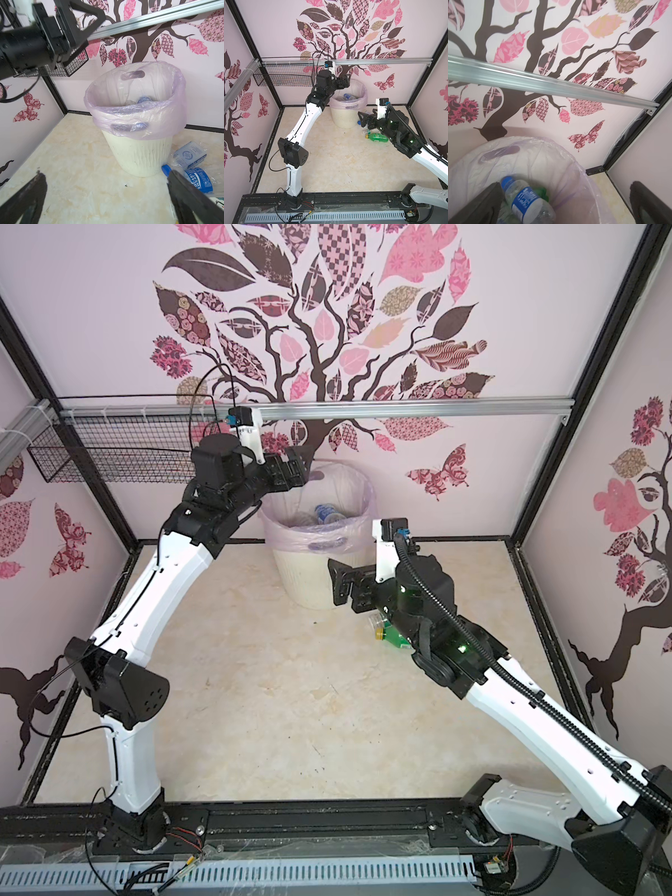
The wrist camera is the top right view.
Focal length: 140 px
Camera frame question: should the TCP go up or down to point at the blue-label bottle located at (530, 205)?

down

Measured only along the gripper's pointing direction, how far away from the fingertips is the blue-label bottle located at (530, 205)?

around 118 millimeters

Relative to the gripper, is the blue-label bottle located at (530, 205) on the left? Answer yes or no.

yes

